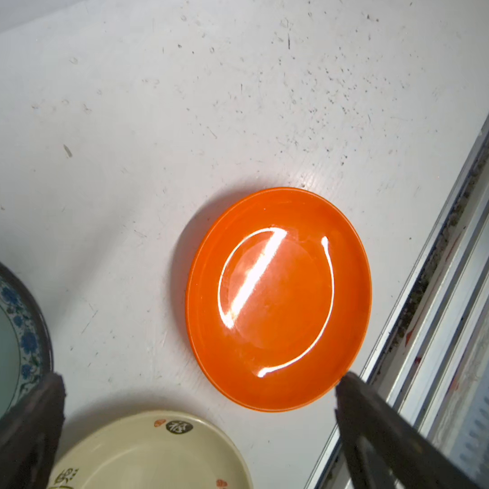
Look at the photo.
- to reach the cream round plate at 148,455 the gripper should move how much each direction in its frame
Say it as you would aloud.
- Three centimetres to the left / fifteen centimetres down / six centimetres forward.
